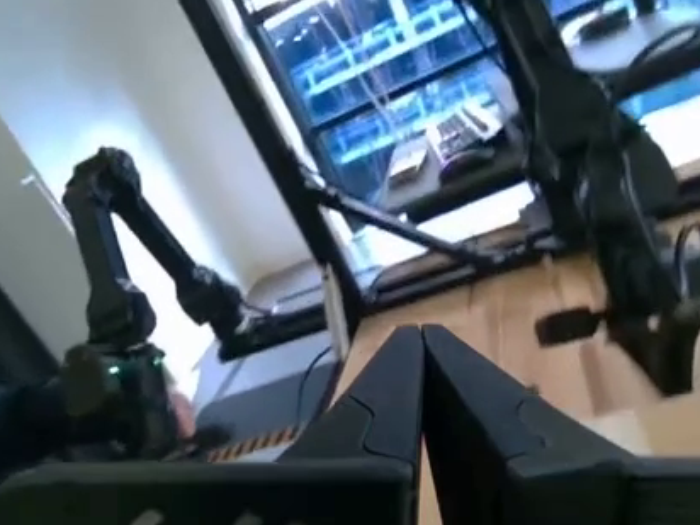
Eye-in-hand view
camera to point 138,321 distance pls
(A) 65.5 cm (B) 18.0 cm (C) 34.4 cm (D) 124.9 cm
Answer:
(A) 65.5 cm
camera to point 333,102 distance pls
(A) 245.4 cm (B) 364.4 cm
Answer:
(B) 364.4 cm
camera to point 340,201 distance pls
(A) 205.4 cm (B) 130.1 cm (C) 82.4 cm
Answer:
(C) 82.4 cm
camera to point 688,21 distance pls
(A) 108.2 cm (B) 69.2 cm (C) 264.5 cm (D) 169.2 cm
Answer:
(A) 108.2 cm
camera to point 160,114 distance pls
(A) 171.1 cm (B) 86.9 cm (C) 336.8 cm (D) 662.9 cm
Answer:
(C) 336.8 cm
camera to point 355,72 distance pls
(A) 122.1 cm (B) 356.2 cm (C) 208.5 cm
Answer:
(B) 356.2 cm
